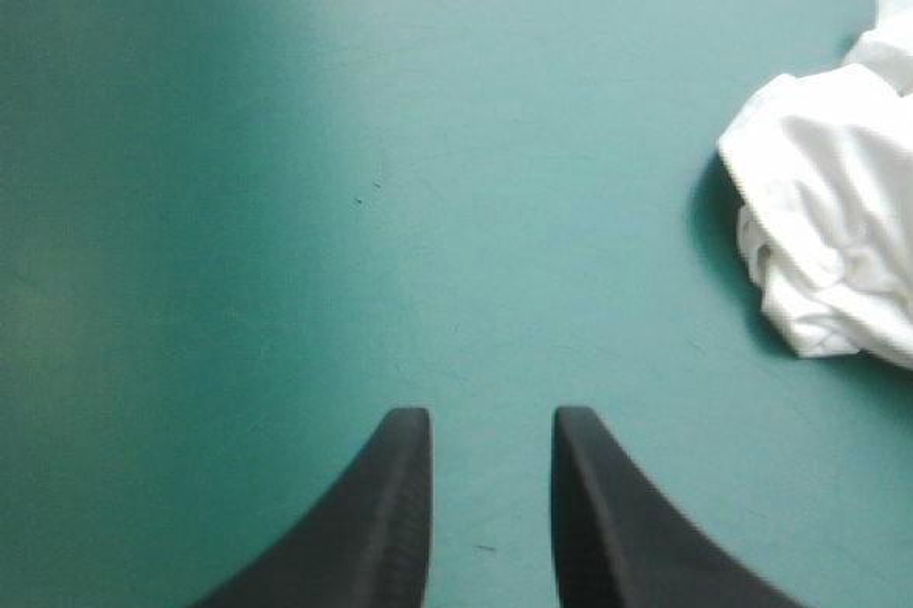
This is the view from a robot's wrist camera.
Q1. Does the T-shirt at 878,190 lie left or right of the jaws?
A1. right

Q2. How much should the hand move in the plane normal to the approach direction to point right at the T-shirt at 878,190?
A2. right: 17.8 centimetres, down: 2.4 centimetres

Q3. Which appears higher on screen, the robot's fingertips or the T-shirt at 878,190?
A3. the T-shirt at 878,190

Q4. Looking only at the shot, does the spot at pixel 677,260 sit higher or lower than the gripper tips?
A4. higher

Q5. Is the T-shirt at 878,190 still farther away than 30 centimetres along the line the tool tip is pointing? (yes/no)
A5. no

